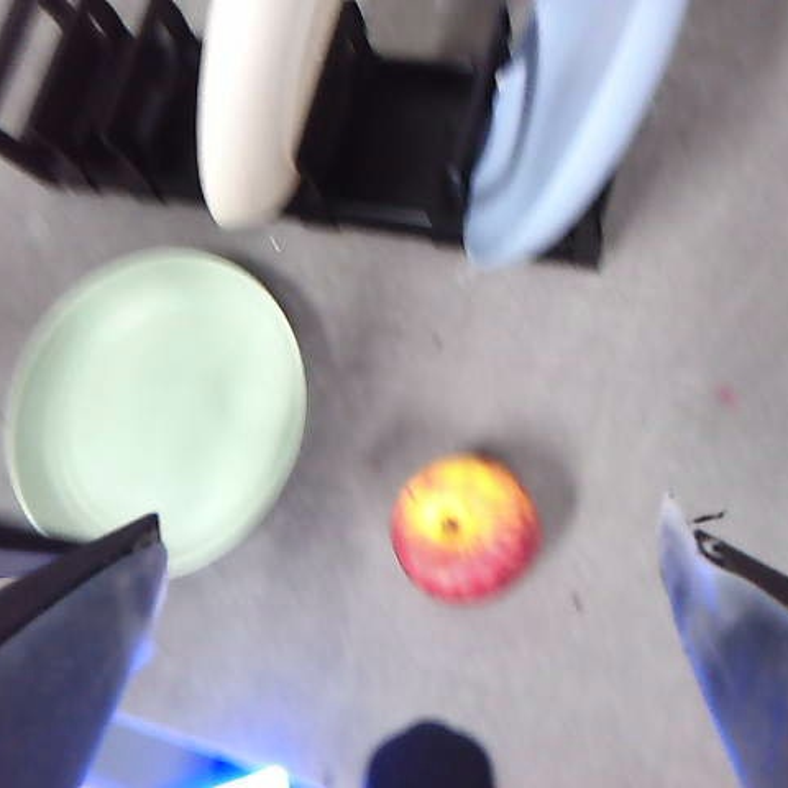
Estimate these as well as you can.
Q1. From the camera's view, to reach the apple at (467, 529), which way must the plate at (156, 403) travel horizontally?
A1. Right

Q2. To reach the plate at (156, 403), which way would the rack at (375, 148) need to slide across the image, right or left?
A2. Left

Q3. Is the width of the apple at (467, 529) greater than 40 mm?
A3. Yep

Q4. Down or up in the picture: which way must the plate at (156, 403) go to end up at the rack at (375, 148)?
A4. Up

